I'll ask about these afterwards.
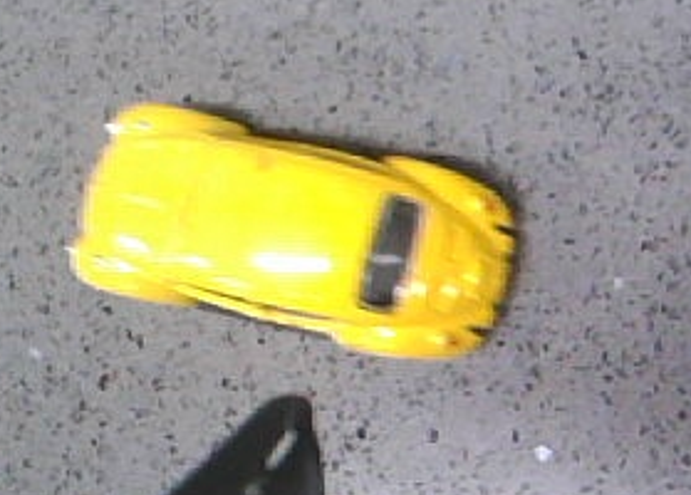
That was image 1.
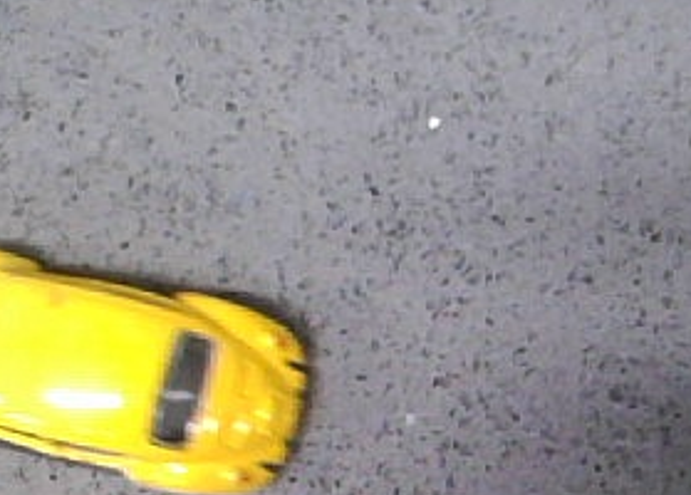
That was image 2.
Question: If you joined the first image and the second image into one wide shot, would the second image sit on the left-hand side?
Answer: no

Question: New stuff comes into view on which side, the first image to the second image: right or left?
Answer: right

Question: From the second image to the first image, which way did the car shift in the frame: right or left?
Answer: right

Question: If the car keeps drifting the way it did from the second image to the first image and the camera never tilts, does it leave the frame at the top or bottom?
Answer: top

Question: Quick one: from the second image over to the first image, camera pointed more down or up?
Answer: down

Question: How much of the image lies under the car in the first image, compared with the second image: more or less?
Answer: more

